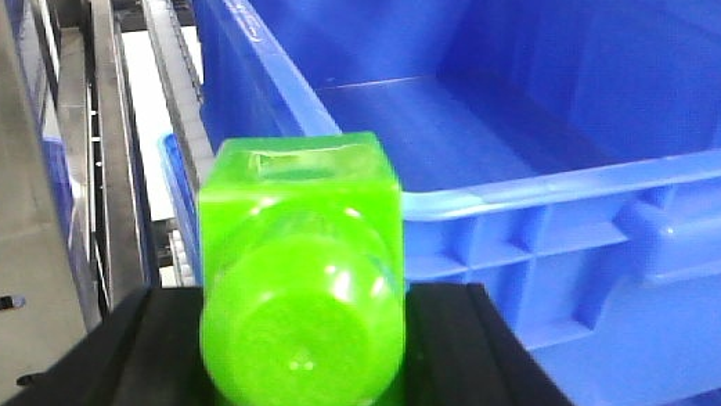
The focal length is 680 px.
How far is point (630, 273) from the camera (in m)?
0.274
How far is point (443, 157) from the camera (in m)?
0.557
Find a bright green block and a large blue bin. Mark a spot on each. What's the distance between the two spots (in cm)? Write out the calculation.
Bright green block: pixel (299, 214), depth: about 9.4 cm
Large blue bin: pixel (551, 79), depth: about 60.7 cm
Gap in the image plane: about 23.5 cm
Depth gap = 60.7 - 9.4 = 51.3 cm
Straight-line distance = sqrt(gap in the image plane^2 + depth gap^2) = sqrt(23.5^2 + 51.3^2) = 56.4 cm
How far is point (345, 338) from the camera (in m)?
0.086
